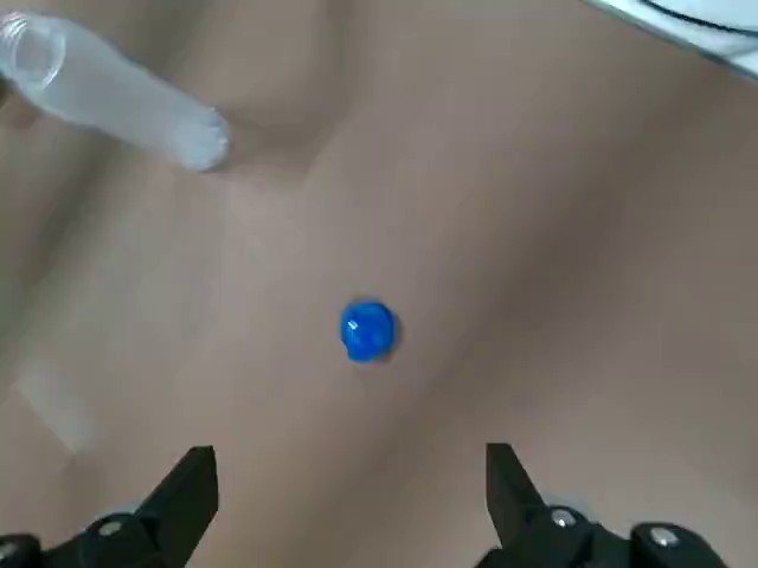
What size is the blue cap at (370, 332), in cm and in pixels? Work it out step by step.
Physical span ≈ 7.1 cm
Opposite edges: (370, 298), (370, 362)
Apparent span = 362 - 298 = 64 px
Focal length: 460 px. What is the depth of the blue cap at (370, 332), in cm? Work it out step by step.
Depth = focal length × physical span / apparent span = 460 × 7.1 / 64 = 51.0 cm
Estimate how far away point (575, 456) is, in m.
0.458
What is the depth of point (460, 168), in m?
0.505
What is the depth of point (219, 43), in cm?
61.5
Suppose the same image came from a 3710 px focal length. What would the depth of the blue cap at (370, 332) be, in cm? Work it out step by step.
Depth = focal length × physical span / apparent span = 3710 × 7.1 / 64 = 411.6 cm
